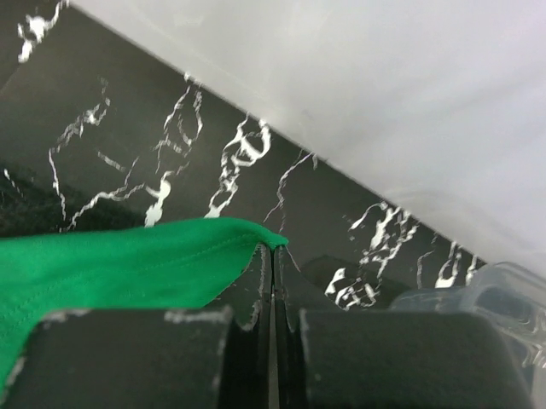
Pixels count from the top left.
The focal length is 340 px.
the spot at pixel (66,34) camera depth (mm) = 185
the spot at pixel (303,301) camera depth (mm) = 84
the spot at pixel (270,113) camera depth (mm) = 225
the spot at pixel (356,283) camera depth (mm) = 257
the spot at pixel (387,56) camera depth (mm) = 150
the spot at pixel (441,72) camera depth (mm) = 148
